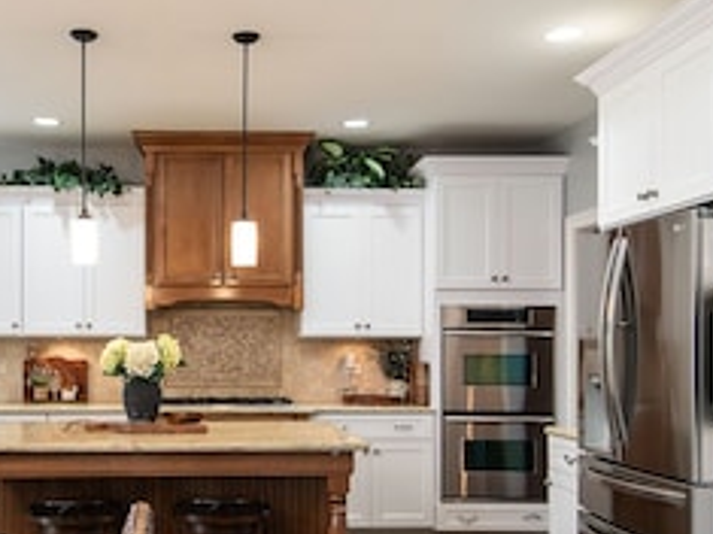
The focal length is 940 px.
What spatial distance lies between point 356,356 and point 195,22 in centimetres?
304

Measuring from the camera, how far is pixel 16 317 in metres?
5.94

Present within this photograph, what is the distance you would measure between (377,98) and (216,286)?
1.56 m

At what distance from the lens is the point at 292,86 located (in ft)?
16.8

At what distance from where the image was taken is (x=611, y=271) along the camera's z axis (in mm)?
3803

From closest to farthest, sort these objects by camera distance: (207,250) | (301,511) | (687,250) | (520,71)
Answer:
(687,250), (301,511), (520,71), (207,250)

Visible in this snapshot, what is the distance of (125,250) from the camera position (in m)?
6.04

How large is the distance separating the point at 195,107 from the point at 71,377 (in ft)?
6.76

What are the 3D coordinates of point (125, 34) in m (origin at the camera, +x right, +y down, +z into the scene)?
(-1.04, -1.03, 4.18)

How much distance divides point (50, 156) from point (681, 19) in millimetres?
4329

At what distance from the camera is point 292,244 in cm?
609

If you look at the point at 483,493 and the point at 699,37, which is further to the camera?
the point at 483,493

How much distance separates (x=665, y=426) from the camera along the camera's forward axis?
339 cm

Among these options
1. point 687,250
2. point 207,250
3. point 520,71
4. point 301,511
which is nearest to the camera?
point 687,250

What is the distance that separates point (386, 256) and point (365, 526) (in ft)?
5.70

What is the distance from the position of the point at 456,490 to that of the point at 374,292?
1.35 m

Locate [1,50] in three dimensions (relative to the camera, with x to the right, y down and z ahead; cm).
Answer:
(-168, -102, 432)

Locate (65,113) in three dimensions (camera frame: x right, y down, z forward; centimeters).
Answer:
(-177, -93, 559)

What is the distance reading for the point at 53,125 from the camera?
19.3 feet

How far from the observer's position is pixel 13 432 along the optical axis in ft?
13.2

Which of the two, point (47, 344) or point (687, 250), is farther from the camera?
point (47, 344)

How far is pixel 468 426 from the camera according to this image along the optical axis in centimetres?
596

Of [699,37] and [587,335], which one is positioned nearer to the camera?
[699,37]
